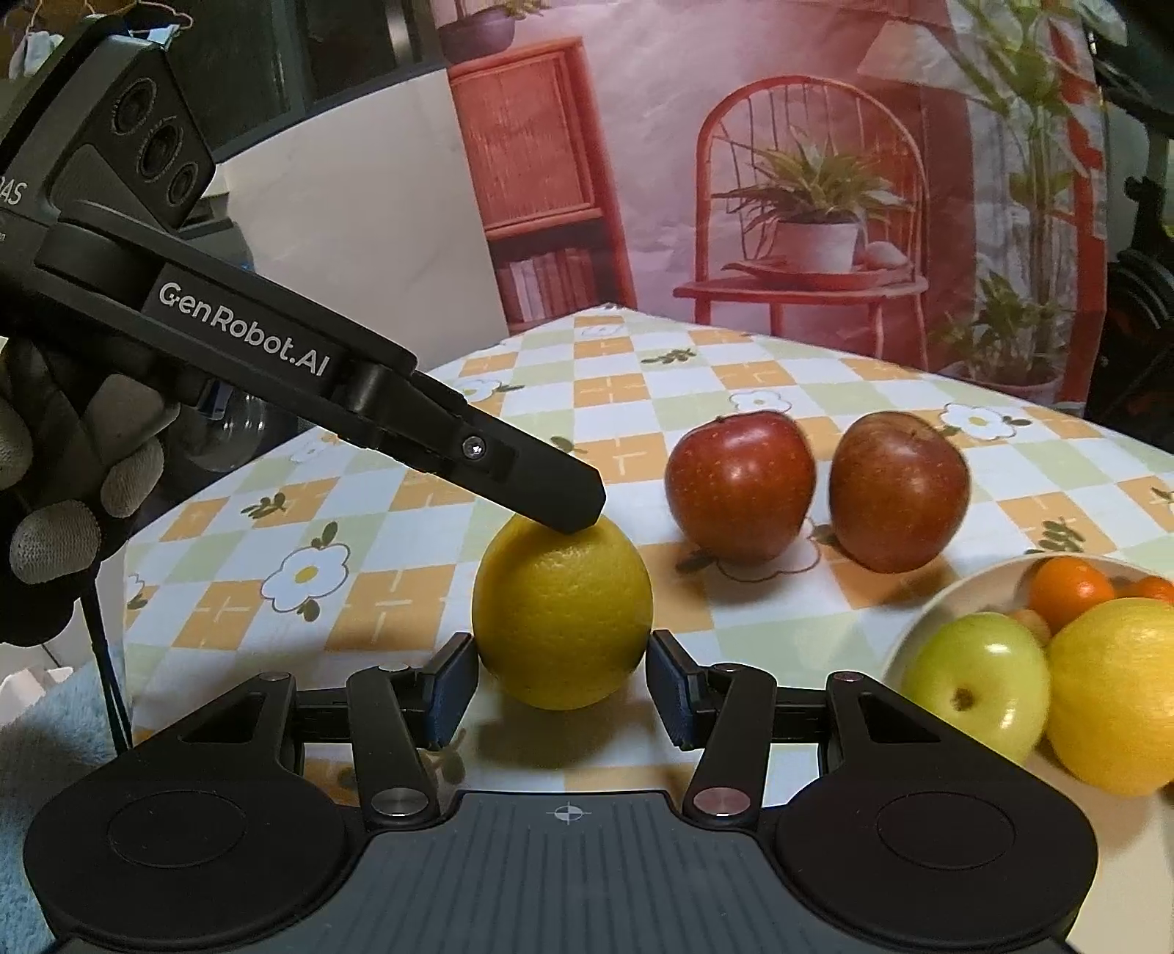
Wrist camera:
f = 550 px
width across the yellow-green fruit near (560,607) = 4 centimetres
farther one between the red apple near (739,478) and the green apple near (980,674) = the red apple
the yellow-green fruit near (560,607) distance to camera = 12 centimetres
